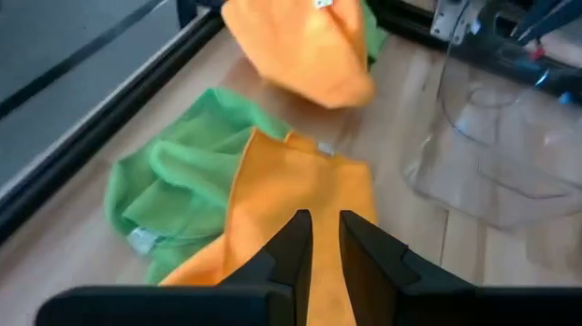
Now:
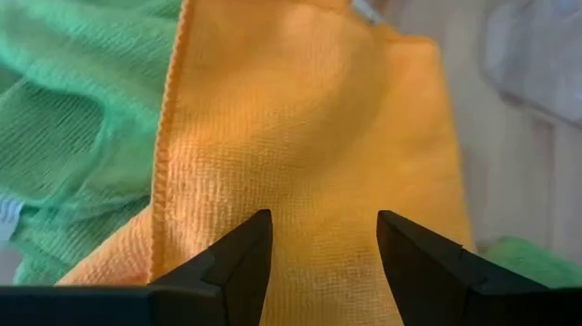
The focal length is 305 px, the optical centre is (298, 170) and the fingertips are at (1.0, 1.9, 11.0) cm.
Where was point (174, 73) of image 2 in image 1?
[237, 178]
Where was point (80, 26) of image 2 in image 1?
[189, 157]
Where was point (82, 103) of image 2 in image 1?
[184, 190]
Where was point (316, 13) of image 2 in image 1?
[299, 153]
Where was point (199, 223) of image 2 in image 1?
[247, 246]
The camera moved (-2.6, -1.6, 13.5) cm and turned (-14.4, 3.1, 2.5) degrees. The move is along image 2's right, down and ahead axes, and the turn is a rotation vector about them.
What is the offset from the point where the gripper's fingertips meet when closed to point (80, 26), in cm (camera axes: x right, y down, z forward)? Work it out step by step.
Match in image 1: (189, 157)
Lens distortion: small
With the camera's turn undone = (189, 157) rotated by (14.4, -3.1, -2.5) degrees = (163, 82)
Shift in x = 163 - 80 = 83 px
Pixels from centre = 163 - 298 = -135 px
Depth = (focal length · move right - pixels from centre · move ahead) / shift = (305 · (-2.6) - (-135) · 13.5) / 83 = (-793 - (-1822.5)) / 83 = 1029.5 / 83 = 12.4 cm
Right of the camera = (x - centre x) · depth / focal length = (80 - 298) · 12.4 / 305 = -8.9 cm
Down from the camera = (y - centre y) · depth / focal length = (26 - 170) · 12.4 / 305 = -5.9 cm
From the fingertips = (right, down, depth) - fingertips = (-8.9, -5.9, 12.4) - (1.0, 1.9, 11.0) = (-9.9, -7.8, 1.4) cm
Is that point where the fingertips would close? no
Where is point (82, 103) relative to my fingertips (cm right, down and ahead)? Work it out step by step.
Match in image 1: (184, 190)
Lens distortion: small
With the camera's turn undone = (184, 190) rotated by (14.4, -3.1, -2.5) degrees = (162, 118)
Shift in x = 162 - 82 = 80 px
Pixels from centre = 162 - 298 = -136 px
Depth = (focal length · move right - pixels from centre · move ahead) / shift = (305 · (-2.6) - (-136) · 13.5) / 80 = (-793 - (-1836)) / 80 = 1043 / 80 = 13.0 cm
Right of the camera = (x - centre x) · depth / focal length = (82 - 298) · 13.0 / 305 = -9.2 cm
Down from the camera = (y - centre y) · depth / focal length = (103 - 170) · 13.0 / 305 = -2.9 cm
From the fingertips = (right, down, depth) - fingertips = (-9.2, -2.9, 13.0) - (1.0, 1.9, 11.0) = (-10.2, -4.8, 2.0) cm
Is that point where the fingertips would close? no
